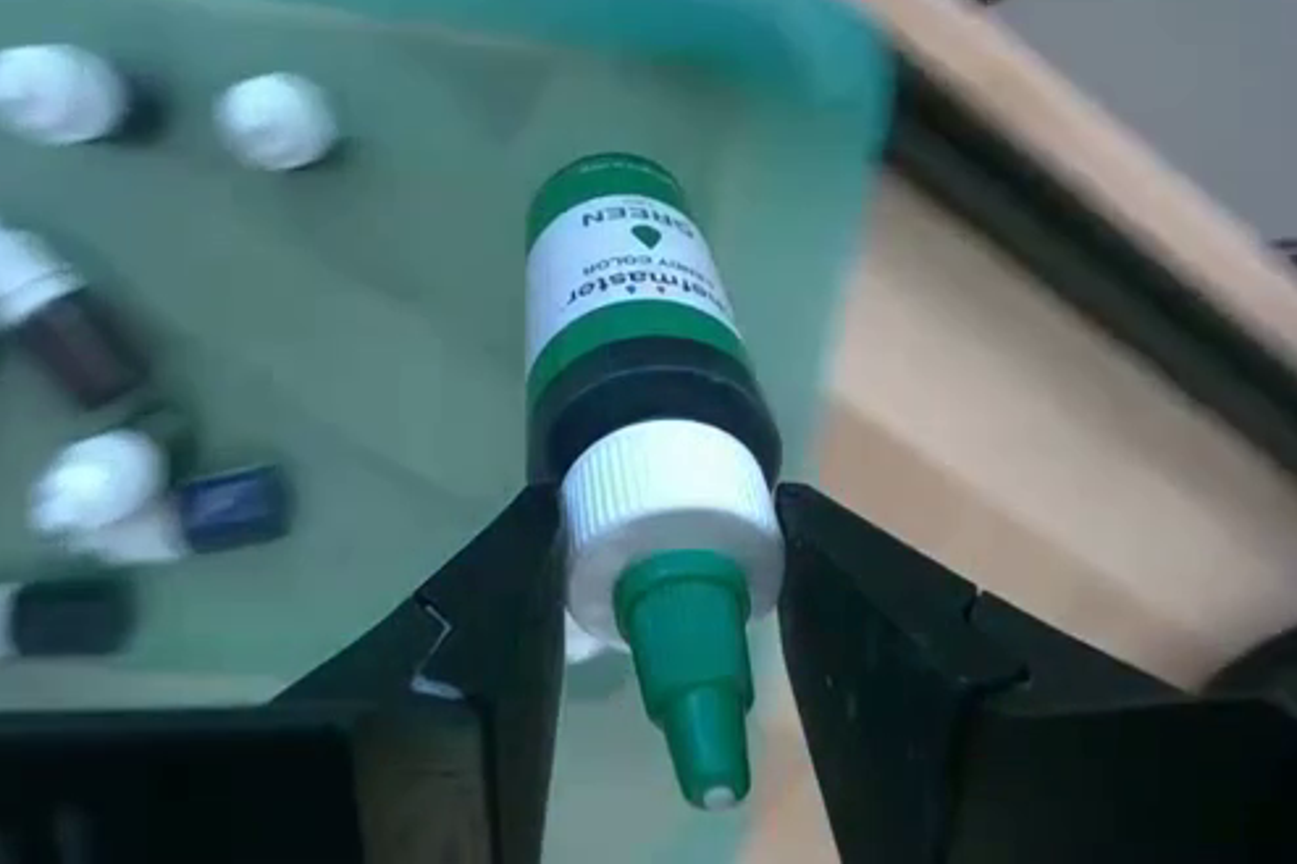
[request] Relative to the photo, should the green-capped bottle located at (x=652, y=432) be pushed down or up so it arrives at the white cap located at (x=274, y=116)?
[reply] up
[request] Pretend the robot grabs the green-capped bottle located at (x=652, y=432) and brings it to the white cap located at (x=274, y=116). Does the gripper carry it left or right in the frame?
[reply] left
[request] Compared with the white cap located at (x=274, y=116), is the green-capped bottle located at (x=652, y=432) farther from the camera or closer to it?
[reply] closer
[request] Is the white cap located at (x=274, y=116) under 1 centimetre wide?
[reply] no
